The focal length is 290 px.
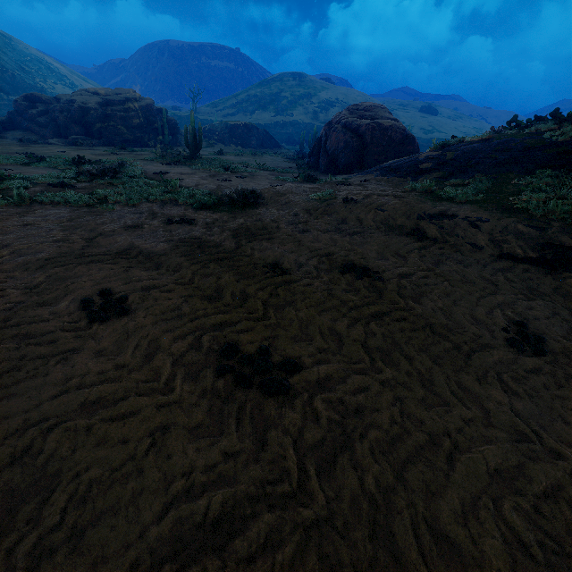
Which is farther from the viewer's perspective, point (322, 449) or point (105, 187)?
point (105, 187)

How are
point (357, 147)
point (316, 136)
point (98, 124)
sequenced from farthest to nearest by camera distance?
point (316, 136) > point (98, 124) > point (357, 147)

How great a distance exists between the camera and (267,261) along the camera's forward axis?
5.00 meters

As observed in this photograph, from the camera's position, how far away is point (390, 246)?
19.0 feet

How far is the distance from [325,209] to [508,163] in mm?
6260

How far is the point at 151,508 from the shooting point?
5.62 feet

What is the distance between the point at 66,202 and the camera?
7805mm

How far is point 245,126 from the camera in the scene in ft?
129

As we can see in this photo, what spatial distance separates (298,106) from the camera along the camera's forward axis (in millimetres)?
68438

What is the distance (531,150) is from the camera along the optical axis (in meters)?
8.93

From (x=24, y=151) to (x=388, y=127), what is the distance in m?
21.4

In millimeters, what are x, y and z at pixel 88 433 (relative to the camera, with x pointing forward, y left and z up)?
(2104, 1449, -1081)

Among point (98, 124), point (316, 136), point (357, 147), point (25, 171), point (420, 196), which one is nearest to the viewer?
point (420, 196)

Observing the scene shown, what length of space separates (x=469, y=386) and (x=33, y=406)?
380 cm

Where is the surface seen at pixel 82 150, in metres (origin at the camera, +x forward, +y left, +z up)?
(19.97, 14.20, 9.45)

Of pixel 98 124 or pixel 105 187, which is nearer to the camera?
pixel 105 187

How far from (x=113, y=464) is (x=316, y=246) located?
4624 mm

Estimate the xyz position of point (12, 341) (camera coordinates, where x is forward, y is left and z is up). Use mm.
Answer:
(2896, 2765, -566)

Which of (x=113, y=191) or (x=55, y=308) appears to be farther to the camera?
(x=113, y=191)

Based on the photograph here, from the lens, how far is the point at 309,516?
172 centimetres

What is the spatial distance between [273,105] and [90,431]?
80664 millimetres

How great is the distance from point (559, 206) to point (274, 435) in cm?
695

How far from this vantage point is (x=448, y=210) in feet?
21.5
